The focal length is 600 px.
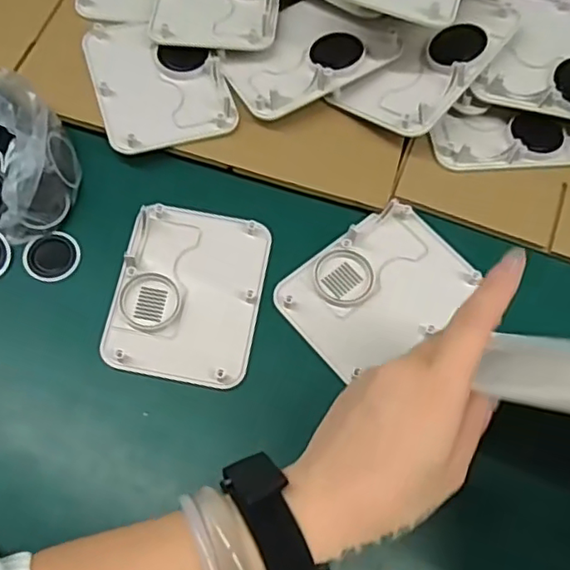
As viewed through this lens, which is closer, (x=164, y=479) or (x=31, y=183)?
(x=164, y=479)

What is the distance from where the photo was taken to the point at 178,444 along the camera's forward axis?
14.44 inches

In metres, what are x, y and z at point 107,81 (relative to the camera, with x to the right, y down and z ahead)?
(-0.135, -0.152, 0.465)

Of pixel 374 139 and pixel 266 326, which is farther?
pixel 374 139

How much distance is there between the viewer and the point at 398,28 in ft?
1.590

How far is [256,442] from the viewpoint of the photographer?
14.65 inches

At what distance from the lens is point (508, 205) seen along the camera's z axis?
464 millimetres

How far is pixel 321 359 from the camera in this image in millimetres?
398

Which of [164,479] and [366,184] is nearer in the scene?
[164,479]

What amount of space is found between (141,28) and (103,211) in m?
0.166

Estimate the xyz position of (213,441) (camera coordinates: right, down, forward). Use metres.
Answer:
(-0.046, 0.100, 0.370)

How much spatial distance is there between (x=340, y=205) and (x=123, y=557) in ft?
0.953

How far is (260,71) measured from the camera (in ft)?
1.596

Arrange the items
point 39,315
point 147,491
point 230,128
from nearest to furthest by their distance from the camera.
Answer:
point 147,491, point 39,315, point 230,128

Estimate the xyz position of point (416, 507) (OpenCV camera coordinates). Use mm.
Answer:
(58, 100, 265)

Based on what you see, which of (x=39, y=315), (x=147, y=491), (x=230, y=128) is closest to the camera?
(x=147, y=491)

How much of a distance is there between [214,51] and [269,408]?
283 millimetres

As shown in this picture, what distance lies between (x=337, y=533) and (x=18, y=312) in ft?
0.854

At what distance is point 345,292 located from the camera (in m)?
0.423

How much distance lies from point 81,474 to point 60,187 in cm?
19.9

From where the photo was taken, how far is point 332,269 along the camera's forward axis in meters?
0.428

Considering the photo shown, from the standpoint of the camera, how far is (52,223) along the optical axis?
41.9cm

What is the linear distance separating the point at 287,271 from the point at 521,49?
0.246 meters
